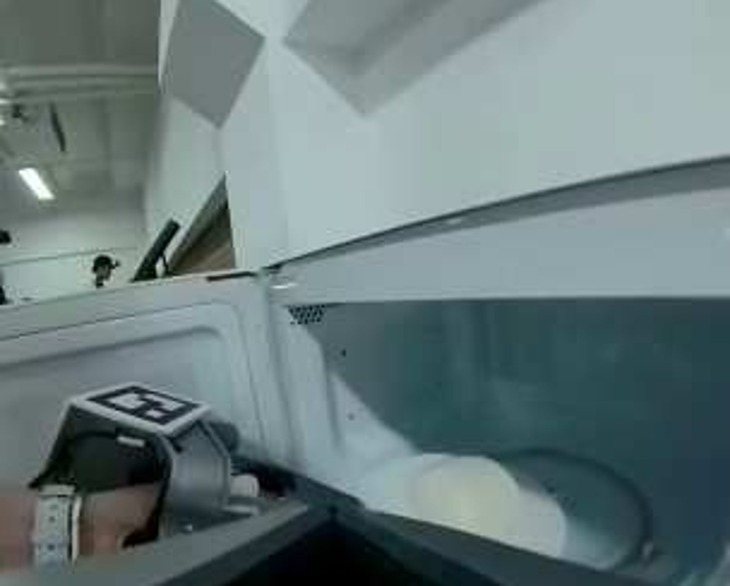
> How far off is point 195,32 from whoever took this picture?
~0.668 metres.
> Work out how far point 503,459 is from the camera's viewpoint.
~0.325 metres.
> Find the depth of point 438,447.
~0.372 metres.
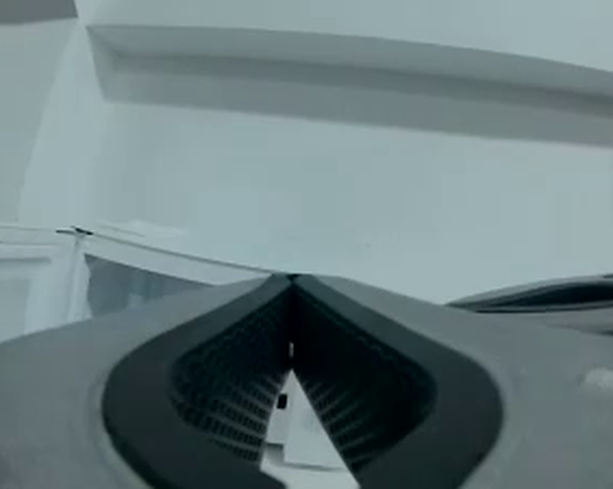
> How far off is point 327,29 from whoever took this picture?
~0.597 metres.
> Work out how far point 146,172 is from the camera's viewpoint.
~0.800 metres.
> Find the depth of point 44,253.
~0.382 metres.
